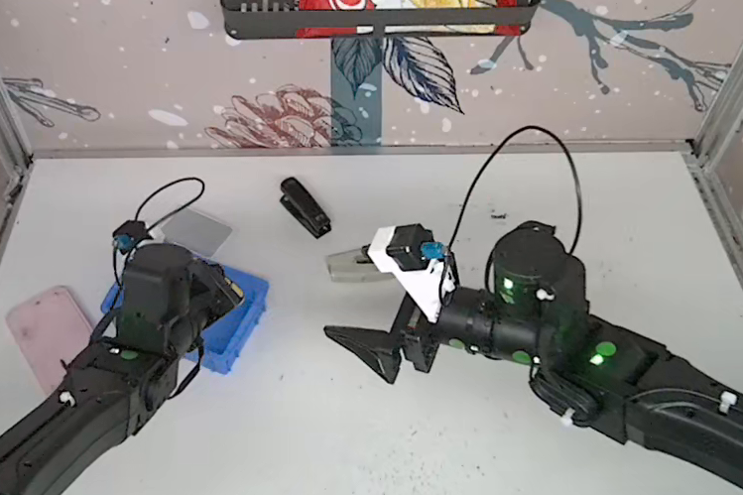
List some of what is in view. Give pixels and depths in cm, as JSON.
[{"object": "black stapler", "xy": [313, 219], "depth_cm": 110.3}]
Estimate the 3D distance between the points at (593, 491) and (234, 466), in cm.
43.7
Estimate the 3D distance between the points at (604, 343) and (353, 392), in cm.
43.2
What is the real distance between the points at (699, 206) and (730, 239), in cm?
6.8
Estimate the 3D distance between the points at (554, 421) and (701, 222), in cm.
45.6
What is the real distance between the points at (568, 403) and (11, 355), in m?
0.75
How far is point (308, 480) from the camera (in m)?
0.89
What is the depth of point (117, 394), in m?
0.60
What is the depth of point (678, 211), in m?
1.17
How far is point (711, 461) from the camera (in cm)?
51.4
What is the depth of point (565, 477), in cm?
88.2
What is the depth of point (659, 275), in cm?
107.4
